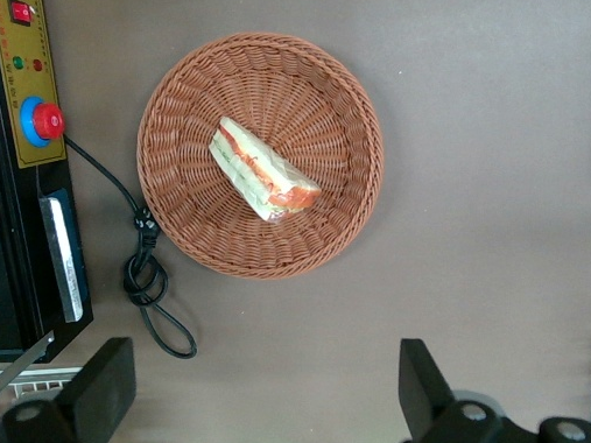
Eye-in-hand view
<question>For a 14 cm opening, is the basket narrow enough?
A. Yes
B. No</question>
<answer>B</answer>
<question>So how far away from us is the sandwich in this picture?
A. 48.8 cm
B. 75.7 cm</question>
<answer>A</answer>
